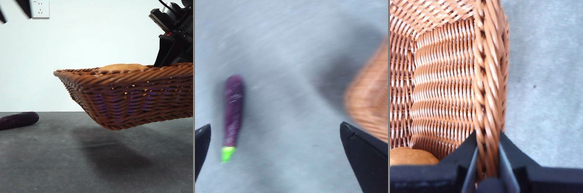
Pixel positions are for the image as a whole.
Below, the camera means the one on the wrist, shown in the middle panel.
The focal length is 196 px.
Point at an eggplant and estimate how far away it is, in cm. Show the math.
Pixel: (233, 111)
Endpoints: (231, 156), (235, 75)
Apparent size = √((235 - 231)² + (156 - 75)²) = 81 px
True size ≈ 17.2 cm
Depth = focal length · true size / apparent size = 196 · 17.2 / 81 = 41.6 cm
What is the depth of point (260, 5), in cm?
51.3
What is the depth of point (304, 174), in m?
0.364
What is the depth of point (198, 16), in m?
0.516
